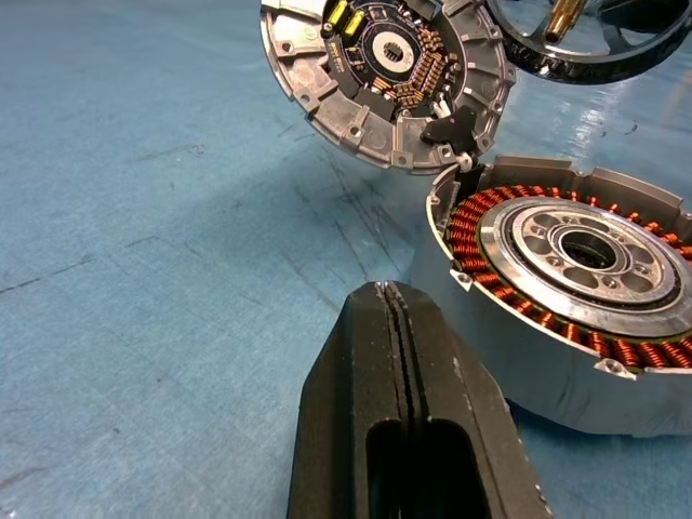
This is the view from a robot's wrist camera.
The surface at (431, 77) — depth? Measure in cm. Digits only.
14.2

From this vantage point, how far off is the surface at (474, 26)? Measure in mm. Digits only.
142

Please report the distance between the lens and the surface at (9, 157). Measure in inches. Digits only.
6.3

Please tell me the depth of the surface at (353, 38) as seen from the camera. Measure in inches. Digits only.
5.2

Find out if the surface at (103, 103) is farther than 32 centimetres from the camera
no

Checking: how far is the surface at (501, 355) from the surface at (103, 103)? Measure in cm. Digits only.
21.1

